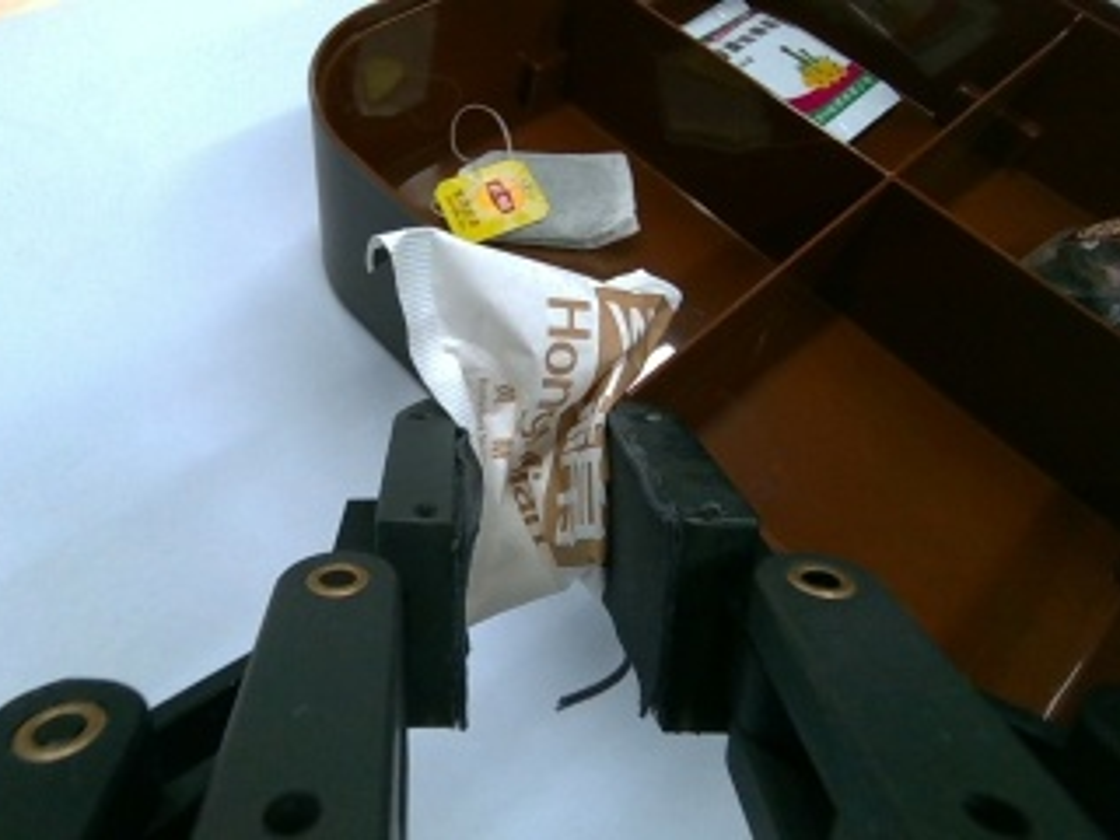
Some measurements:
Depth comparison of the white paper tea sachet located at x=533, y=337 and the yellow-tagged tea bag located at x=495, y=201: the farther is the yellow-tagged tea bag.
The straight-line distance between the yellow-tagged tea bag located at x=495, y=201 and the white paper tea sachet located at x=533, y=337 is six inches.
